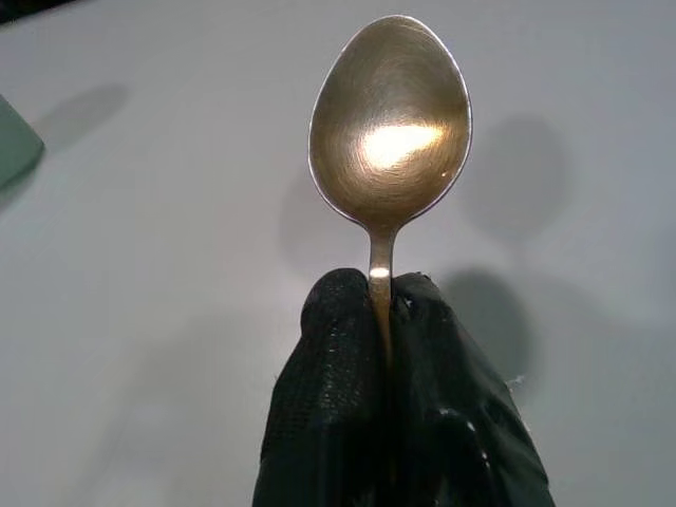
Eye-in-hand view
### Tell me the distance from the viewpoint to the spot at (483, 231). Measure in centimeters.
16.3

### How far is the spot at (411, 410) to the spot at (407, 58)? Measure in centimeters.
8.9

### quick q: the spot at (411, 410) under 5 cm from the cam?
No

